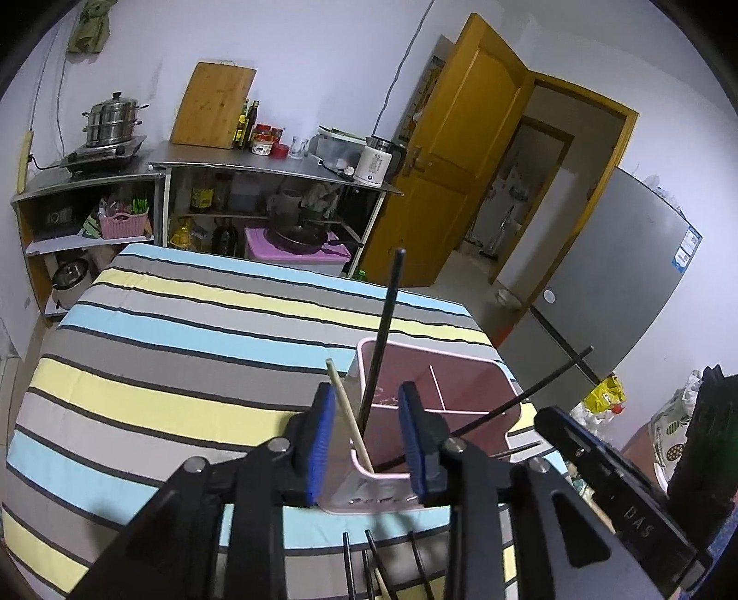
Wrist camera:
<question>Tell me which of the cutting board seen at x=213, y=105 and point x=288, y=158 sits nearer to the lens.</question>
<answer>the cutting board seen at x=213, y=105</answer>
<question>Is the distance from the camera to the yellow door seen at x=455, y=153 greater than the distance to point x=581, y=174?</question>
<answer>no</answer>
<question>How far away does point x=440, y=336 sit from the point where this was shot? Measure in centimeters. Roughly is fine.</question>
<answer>around 51cm</answer>
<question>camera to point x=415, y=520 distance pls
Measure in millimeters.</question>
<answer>around 232mm</answer>
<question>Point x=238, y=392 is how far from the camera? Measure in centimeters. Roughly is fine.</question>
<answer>around 28cm</answer>
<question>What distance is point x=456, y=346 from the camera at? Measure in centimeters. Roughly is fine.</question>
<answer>around 49cm</answer>
